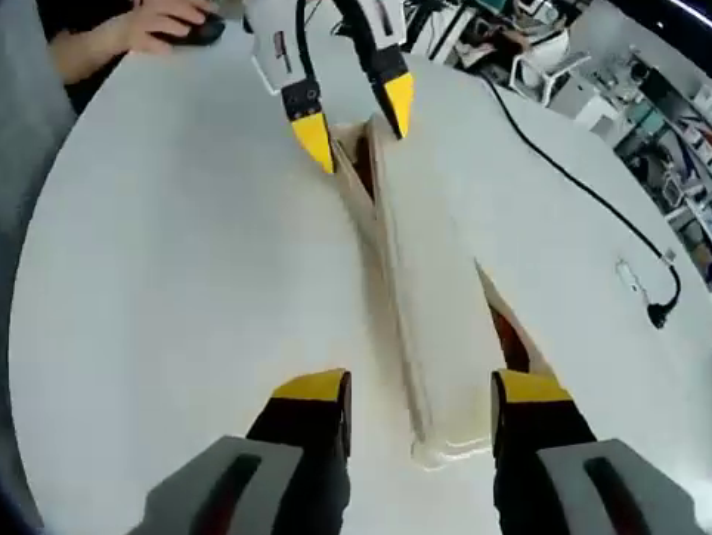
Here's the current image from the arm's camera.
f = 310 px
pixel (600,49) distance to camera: 265.6 cm.
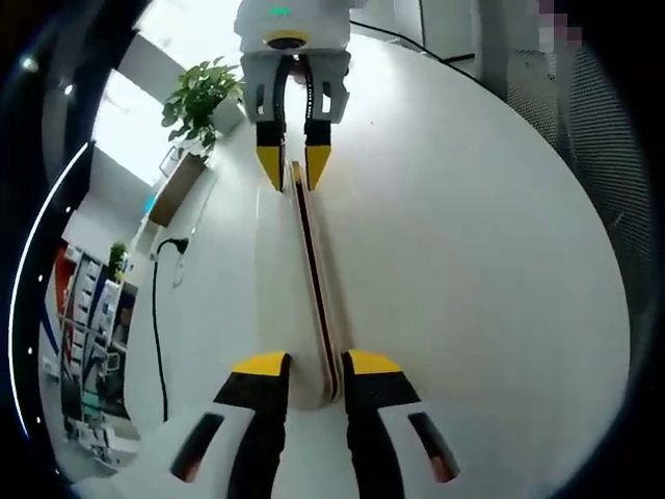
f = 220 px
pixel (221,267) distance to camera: 27.9 cm.
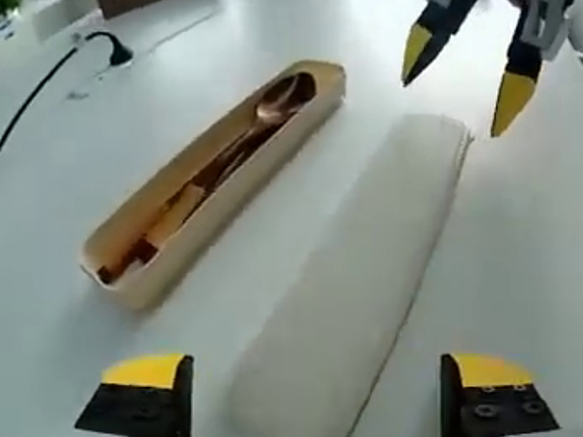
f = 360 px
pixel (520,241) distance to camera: 17.3 cm.
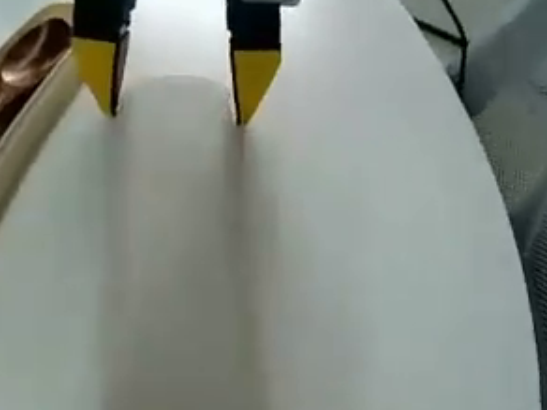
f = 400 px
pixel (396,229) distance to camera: 18.6 cm.
